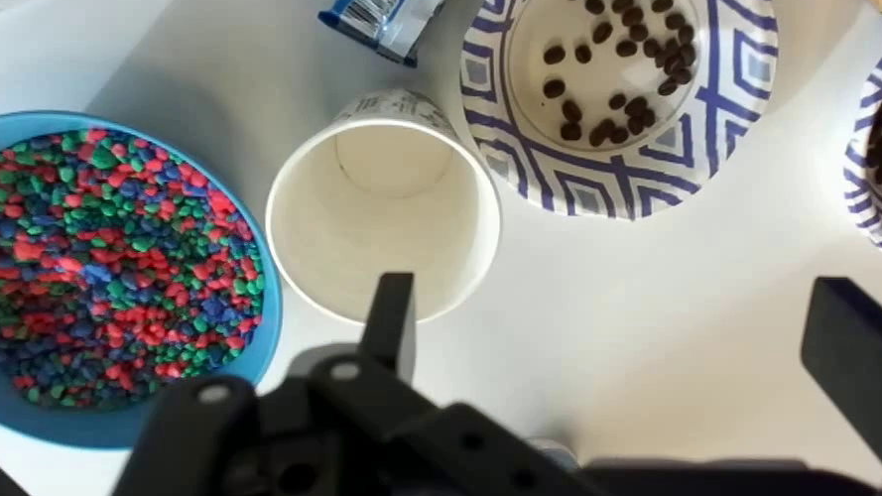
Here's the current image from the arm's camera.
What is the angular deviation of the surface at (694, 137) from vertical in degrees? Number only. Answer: 25
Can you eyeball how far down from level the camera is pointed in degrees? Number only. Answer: 64
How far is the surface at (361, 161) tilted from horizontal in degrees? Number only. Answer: 6
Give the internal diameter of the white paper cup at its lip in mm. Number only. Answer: 83
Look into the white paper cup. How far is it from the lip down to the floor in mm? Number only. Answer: 108
